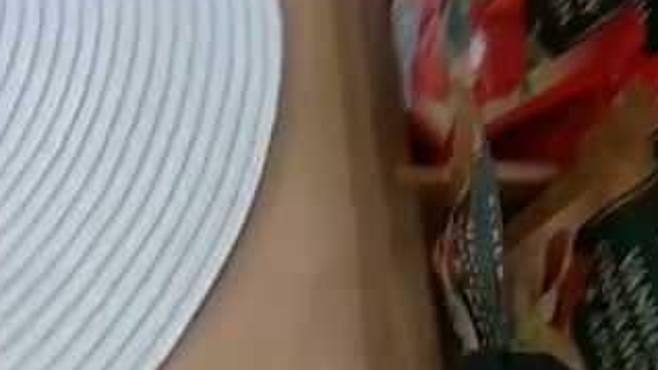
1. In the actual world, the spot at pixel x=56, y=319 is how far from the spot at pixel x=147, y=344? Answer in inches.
approx 0.9in
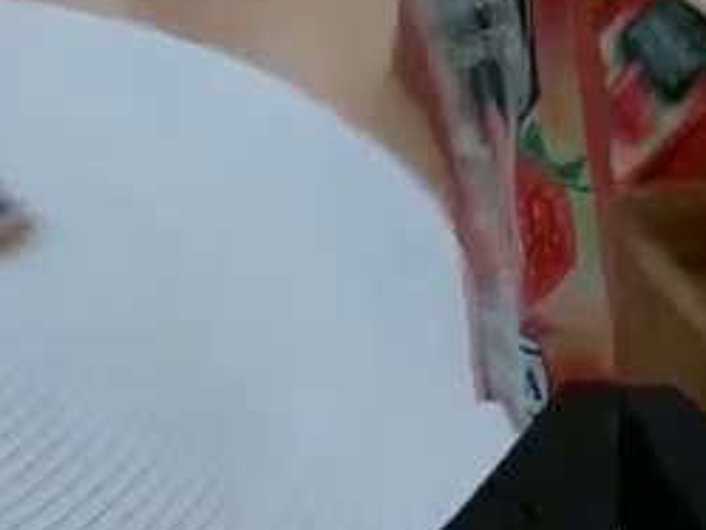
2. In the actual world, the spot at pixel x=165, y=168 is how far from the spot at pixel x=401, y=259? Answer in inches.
approx 3.5in
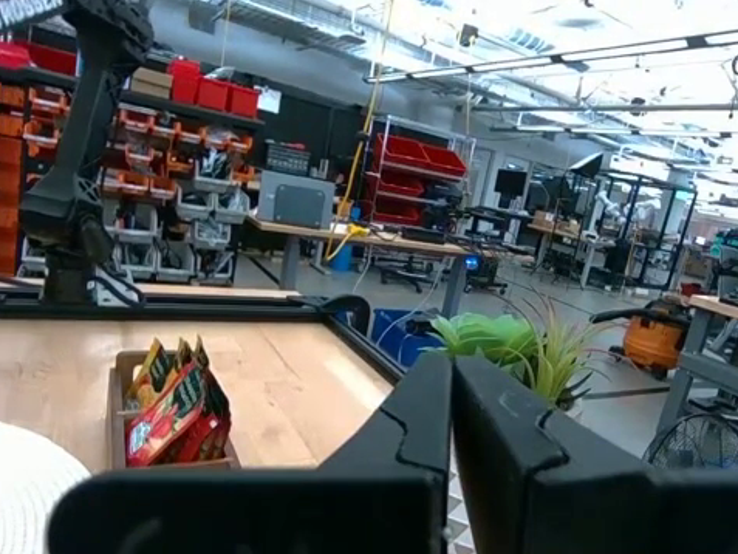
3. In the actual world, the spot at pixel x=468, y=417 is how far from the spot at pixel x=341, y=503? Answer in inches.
approx 2.1in
